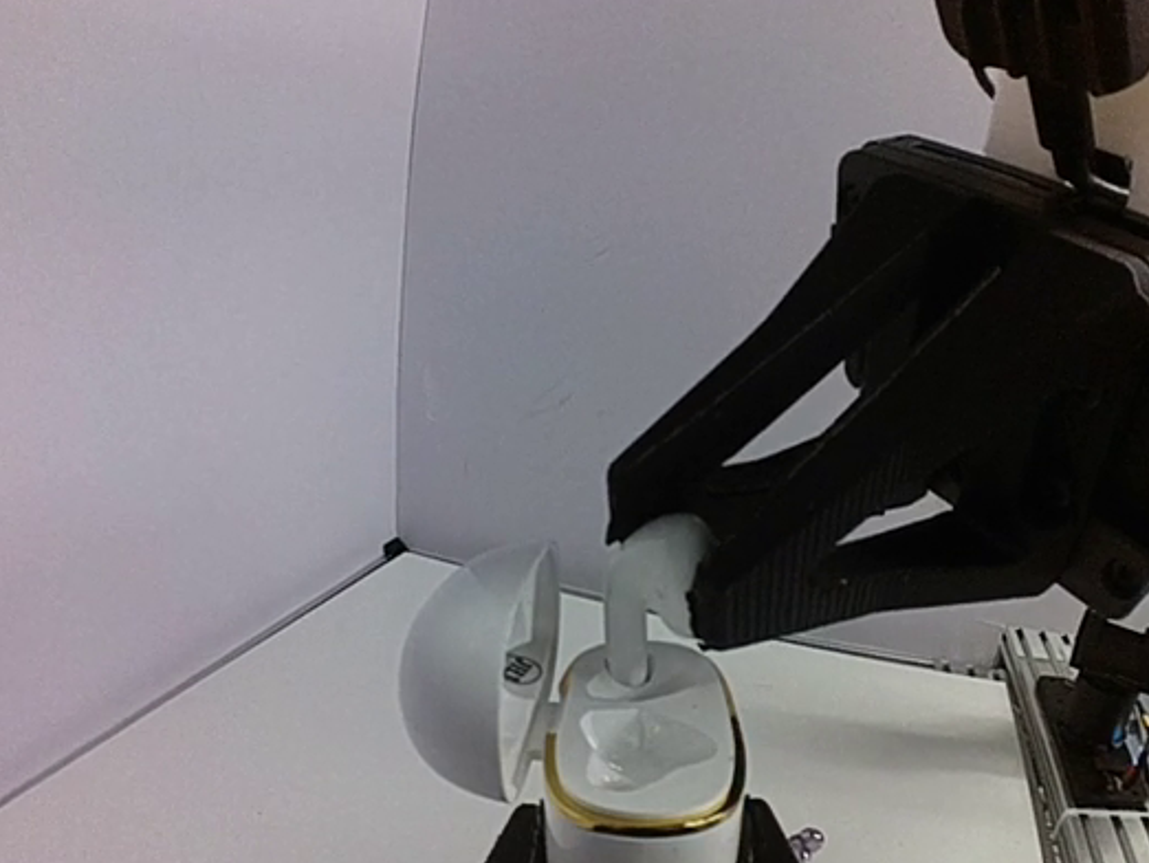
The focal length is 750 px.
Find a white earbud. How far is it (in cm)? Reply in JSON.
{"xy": [648, 577], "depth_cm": 9.7}
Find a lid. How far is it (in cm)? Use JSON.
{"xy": [472, 663], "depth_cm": 8.6}
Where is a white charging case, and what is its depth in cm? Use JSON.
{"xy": [632, 817], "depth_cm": 6.5}
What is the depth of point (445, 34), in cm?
75.0
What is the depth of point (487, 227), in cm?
79.7
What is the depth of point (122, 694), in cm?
50.4
